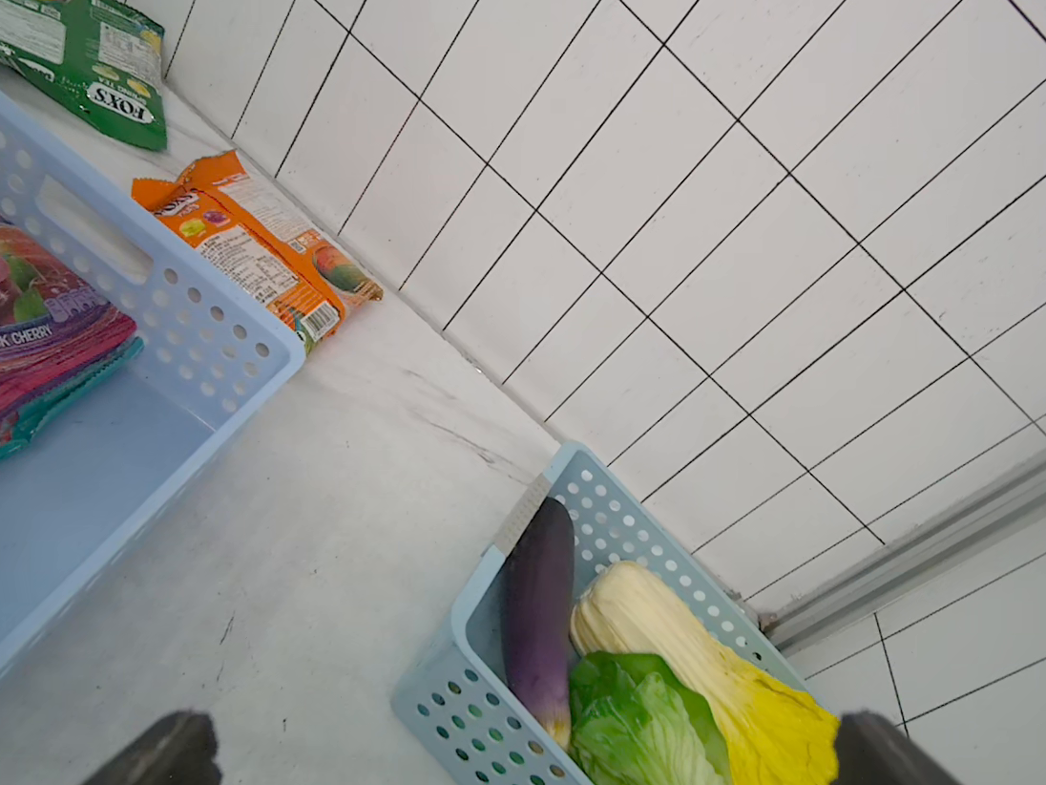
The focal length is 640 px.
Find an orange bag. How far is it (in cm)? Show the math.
Pixel: (222, 207)
Opposite edges: (182, 174), (344, 316)
Apparent size = √((344 − 182)² + (316 − 174)²) = 215 px
Physical size ≈ 15.3 cm
Depth = focal length × physical size ÷ apparent size = 640 × 15.3 ÷ 215 = 45.5 cm
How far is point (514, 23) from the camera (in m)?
0.51
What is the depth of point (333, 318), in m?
0.49
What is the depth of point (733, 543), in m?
0.66
